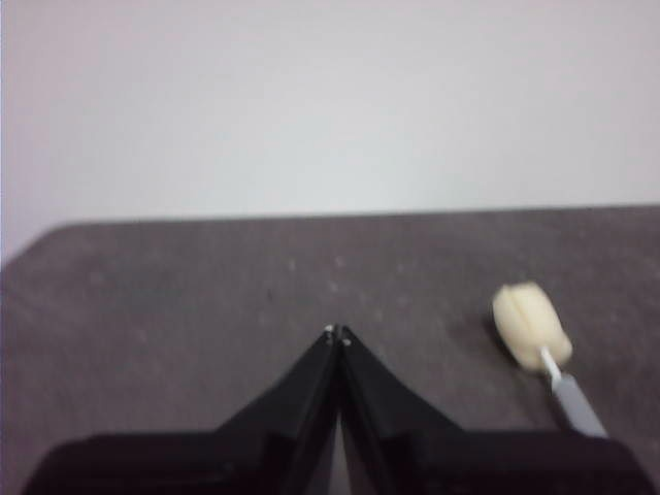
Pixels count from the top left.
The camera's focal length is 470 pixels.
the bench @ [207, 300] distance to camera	53.3 cm.
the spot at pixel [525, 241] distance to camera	70.7 cm.
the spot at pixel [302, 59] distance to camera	69.8 cm.
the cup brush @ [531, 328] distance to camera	41.1 cm.
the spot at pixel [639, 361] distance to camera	44.2 cm.
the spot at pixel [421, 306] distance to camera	52.9 cm.
